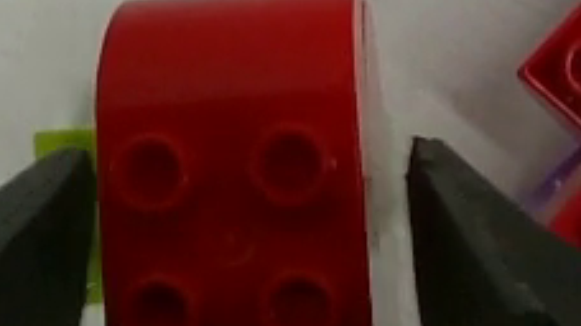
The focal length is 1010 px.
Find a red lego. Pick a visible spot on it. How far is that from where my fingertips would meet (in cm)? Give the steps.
Where the fingertips would meet: at (250, 165), depth: about 14.9 cm
Red lego: at (233, 103), depth: about 12.1 cm
Forward = object depth - fingertip depth = 12.1 - 14.9 = -2.8 cm
Right of the fingertips: about -0.1 cm
Down from the fingertips: about -1.1 cm
Total distance = sqrt(forward^2 + right^2 + down^2) = sqrt((-2.8)^2 + (-0.1)^2 + (-1.1)^2) = 3.0 cm
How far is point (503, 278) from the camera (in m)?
0.092
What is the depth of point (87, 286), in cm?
15.3
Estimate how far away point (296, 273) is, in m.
0.115
